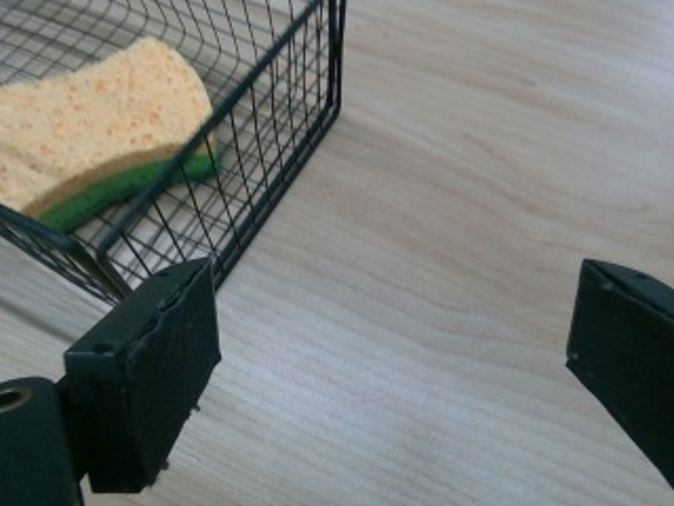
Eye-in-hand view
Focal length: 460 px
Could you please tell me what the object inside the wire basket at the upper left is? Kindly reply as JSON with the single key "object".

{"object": "sponge"}

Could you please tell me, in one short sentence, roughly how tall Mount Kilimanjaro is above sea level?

Mount Kilimanjaro is about 5,895 metres above sea level.

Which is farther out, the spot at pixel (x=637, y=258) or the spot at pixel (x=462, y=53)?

spot at pixel (x=462, y=53)

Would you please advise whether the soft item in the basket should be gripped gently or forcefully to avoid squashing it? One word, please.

Gently

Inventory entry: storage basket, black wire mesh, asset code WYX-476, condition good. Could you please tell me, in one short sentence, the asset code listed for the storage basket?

The asset code listed for the storage basket is WYX-476.

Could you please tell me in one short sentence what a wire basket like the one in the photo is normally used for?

It is normally used for storing or carrying small items.

